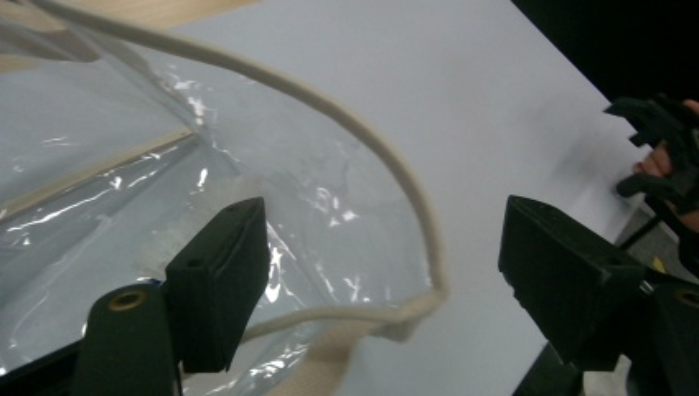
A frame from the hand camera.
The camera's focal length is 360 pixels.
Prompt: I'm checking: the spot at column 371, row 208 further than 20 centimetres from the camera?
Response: yes

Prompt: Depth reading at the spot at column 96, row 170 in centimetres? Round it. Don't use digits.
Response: twenty-nine centimetres

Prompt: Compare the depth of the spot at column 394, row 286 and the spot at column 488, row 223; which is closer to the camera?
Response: the spot at column 394, row 286

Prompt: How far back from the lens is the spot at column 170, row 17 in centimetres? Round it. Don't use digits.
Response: thirty-seven centimetres

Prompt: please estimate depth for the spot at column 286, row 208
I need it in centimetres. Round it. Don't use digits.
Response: thirty-four centimetres

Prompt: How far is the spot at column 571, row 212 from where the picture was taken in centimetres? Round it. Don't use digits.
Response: forty-five centimetres

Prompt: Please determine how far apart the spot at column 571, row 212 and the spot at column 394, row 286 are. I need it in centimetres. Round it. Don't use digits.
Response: twenty-seven centimetres

